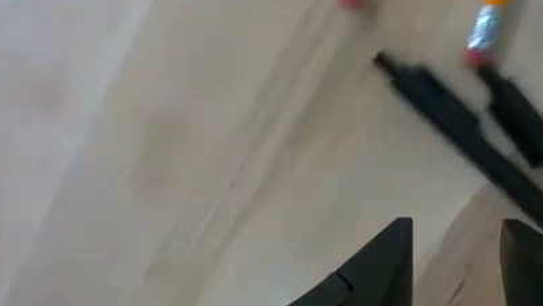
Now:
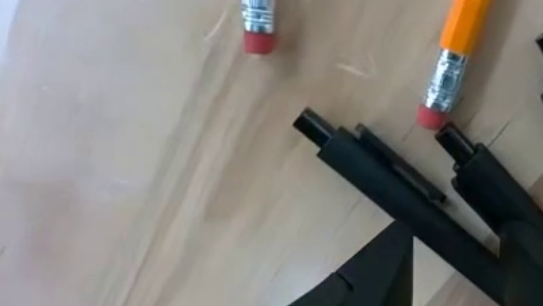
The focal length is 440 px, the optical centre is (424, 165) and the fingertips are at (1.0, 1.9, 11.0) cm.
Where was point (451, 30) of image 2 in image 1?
out of view
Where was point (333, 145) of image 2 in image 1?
[399, 80]
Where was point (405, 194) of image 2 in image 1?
[452, 119]
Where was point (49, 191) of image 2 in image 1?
[163, 119]
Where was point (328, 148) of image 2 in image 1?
[395, 81]
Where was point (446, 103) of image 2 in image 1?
[484, 46]
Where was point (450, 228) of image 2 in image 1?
[484, 146]
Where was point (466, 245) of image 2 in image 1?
[496, 154]
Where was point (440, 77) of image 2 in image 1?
[483, 23]
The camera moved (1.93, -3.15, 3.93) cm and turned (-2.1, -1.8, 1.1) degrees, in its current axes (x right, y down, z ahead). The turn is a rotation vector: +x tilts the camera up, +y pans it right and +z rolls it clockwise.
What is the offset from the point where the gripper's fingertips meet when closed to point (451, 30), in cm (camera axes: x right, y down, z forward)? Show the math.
In image 1: out of view, so can't triangulate
Depth ≈ 9.8 cm
Right of the camera = (x - centre x) · depth / focal length = (451 - 424) · 9.8 / 440 = 0.6 cm
Down from the camera = (y - centre y) · depth / focal length = (30 - 165) · 9.8 / 440 = -3.0 cm
From the fingertips = (right, down, depth) - fingertips = (0.6, -3.0, 9.8) - (1.0, 1.9, 11.0) = (-0.4, -4.9, -1.2) cm
Would closing now pinch that exact spot? no
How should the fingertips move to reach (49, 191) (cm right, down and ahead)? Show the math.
In image 1: (163, 119)
Lens distortion: small
With the camera's turn undone = (163, 119) rotated by (2.1, 1.8, -1.1) degrees = (179, 108)
Disparity in x = 179 - 49 = 130 px
Pixels from centre = 179 - 424 = -245 px
Depth = (focal length · move right - pixels from centre · move ahead) / disparity = (440 · 1.93 - (-245) · 3.93) / 130 = (849.2 - (-962.85)) / 130 = 1812.05 / 130 = 13.9 cm
Right of the camera ≈ -12.0 cm
Down from the camera ≈ 0.8 cm
From the fingertips = (right, down, depth) - fingertips = (-12.0, 0.8, 13.9) - (1.0, 1.9, 11.0) = (-13.0, -1.1, 2.9) cm
Would closing now pinch that exact spot? no
